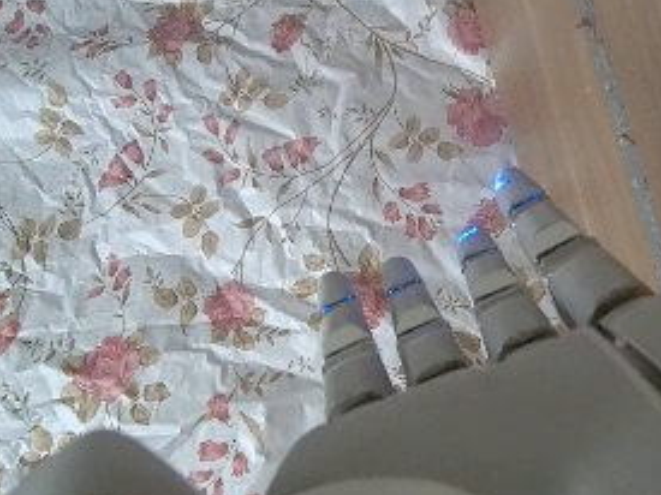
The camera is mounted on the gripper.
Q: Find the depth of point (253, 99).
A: 54.5 centimeters
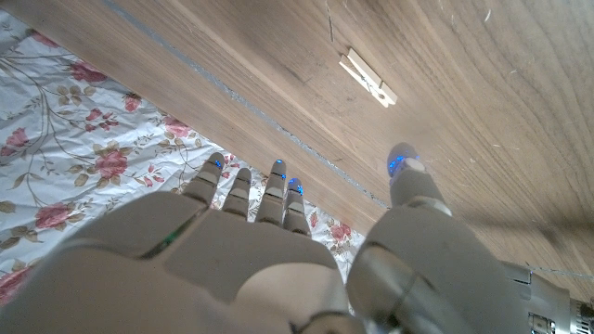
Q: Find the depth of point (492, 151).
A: 23.5 centimeters
